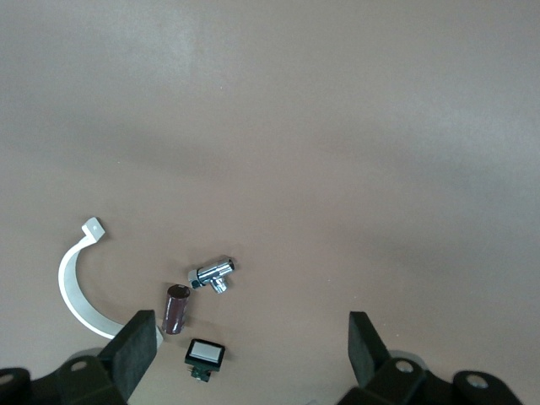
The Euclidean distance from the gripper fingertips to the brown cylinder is 0.29 meters.
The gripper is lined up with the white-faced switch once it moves 0.08 meters to the left and 0.17 meters down.
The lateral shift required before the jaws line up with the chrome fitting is 0.06 meters to the left.
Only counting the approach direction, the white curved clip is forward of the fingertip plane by 0.28 meters.
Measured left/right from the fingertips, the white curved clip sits 0.26 meters to the left.
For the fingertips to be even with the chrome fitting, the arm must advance 0.24 meters.
